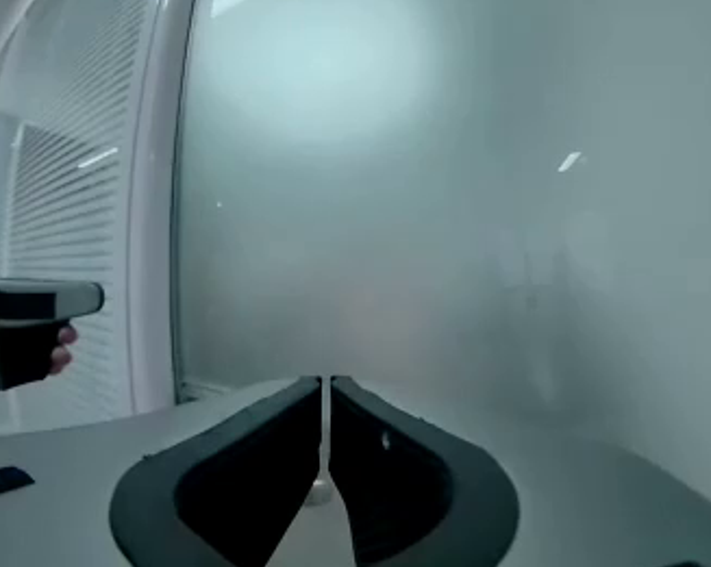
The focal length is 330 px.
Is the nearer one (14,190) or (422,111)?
(422,111)

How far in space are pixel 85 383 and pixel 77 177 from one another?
32.2 centimetres

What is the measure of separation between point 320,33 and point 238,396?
0.385 m

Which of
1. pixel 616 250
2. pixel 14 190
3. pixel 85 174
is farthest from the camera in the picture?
pixel 14 190

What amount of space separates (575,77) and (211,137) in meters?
0.364

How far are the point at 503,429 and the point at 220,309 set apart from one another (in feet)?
0.920

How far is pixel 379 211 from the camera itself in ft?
0.874

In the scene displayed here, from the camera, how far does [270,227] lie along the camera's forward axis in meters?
0.305

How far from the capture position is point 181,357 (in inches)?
14.03

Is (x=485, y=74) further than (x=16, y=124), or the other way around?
(x=16, y=124)

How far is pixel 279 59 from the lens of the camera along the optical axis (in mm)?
292

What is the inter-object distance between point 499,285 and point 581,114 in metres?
0.145

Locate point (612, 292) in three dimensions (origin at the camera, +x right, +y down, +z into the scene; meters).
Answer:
(0.181, 0.013, 0.209)

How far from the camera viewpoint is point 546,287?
226mm

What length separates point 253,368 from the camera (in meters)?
0.321

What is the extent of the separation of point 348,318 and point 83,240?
404 mm

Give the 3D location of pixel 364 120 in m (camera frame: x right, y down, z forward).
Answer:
(0.010, -0.142, 0.266)

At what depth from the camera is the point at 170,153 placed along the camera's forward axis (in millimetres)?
336

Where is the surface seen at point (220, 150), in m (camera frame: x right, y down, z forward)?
(-0.150, -0.145, 0.324)

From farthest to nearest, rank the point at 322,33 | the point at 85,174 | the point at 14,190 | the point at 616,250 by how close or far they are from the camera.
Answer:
1. the point at 14,190
2. the point at 85,174
3. the point at 322,33
4. the point at 616,250

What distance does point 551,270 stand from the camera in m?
0.224

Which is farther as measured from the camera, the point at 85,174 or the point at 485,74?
the point at 85,174

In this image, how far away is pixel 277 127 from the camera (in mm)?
297
